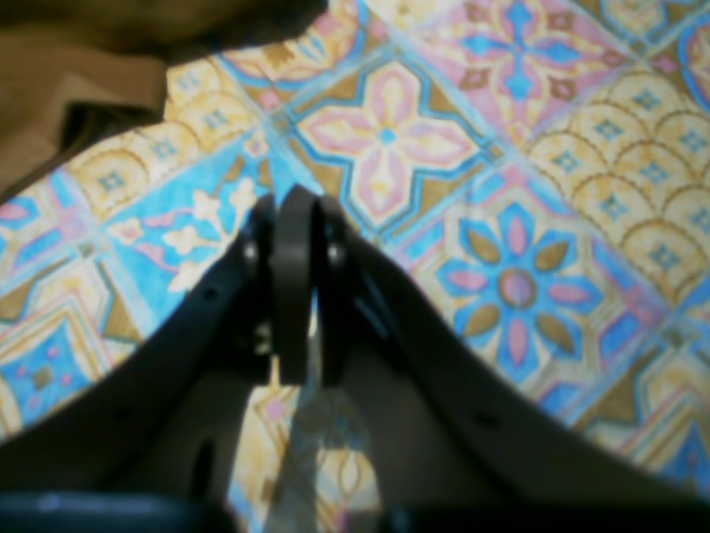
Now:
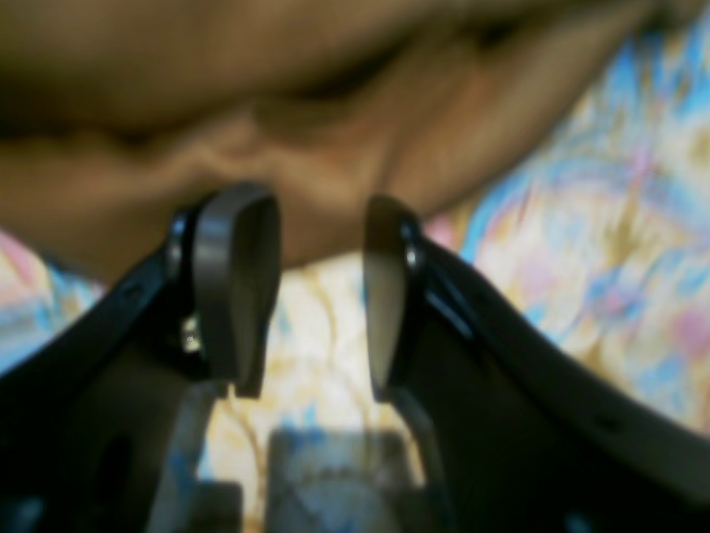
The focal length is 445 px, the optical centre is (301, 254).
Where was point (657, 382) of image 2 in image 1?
[329, 35]
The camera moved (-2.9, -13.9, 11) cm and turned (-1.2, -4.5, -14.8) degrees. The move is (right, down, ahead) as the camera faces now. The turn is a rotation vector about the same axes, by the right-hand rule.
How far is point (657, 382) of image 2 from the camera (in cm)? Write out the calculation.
Match in image 1: (329, 35)
Lens distortion: small
With the camera's turn undone = (329, 35) rotated by (1.2, 4.5, 14.8) degrees = (422, 40)
Disparity in y = 40 - 382 = -342 px
Pixels from centre = 40 - 254 = -214 px
Depth = (focal length * move down - pixels from centre * move ahead) / disparity = (445 * (-13.9) - (-214) * 11) / (-342) = (-6185.5 - (-2354)) / (-342) = -3831.5 / (-342) = 11.2 cm
